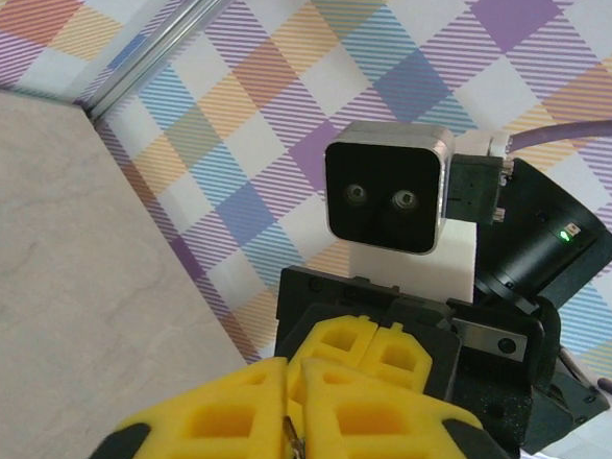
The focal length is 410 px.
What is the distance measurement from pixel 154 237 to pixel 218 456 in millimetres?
668

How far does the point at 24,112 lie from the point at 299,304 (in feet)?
2.032

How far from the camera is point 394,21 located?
64.1 cm

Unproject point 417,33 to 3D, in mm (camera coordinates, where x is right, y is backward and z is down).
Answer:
(174, -636, -305)

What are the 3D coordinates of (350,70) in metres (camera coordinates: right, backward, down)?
(0.073, -0.668, -0.261)

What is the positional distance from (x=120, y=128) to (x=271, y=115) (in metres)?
0.314

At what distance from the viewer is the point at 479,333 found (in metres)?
0.155

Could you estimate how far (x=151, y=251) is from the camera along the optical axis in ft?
2.137

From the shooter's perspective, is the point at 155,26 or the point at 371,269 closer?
the point at 371,269

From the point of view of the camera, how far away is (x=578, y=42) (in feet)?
1.919

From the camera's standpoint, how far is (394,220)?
0.485 feet

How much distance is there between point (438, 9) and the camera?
623 millimetres

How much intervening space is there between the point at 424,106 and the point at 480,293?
50.0 cm

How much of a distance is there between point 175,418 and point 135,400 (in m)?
0.469

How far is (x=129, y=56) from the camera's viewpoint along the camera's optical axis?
719 mm

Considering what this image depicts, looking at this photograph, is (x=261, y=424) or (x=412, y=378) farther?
(x=412, y=378)

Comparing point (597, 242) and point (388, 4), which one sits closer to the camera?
point (597, 242)

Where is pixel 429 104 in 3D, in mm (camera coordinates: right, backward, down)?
(193, -645, -196)

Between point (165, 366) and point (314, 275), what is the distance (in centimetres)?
44.0

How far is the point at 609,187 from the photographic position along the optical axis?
1.980ft

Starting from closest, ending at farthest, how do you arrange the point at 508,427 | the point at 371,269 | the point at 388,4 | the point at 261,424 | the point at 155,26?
1. the point at 261,424
2. the point at 508,427
3. the point at 371,269
4. the point at 388,4
5. the point at 155,26

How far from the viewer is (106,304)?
20.12 inches

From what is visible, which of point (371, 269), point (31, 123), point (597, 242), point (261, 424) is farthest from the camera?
point (31, 123)
